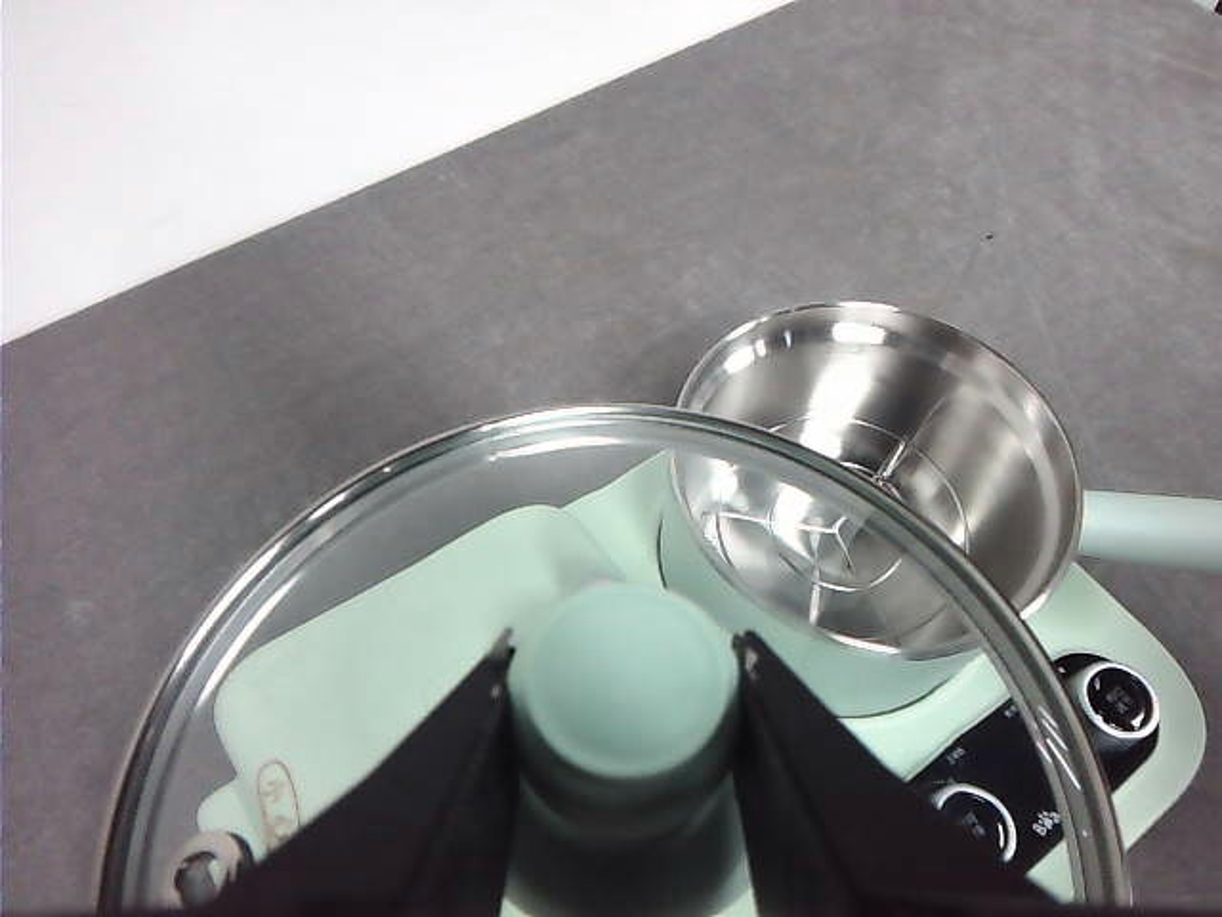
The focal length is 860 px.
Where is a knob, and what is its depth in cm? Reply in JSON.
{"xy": [969, 807], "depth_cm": 33.2}
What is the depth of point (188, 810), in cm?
13.7
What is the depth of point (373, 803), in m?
0.081
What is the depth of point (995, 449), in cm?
35.6
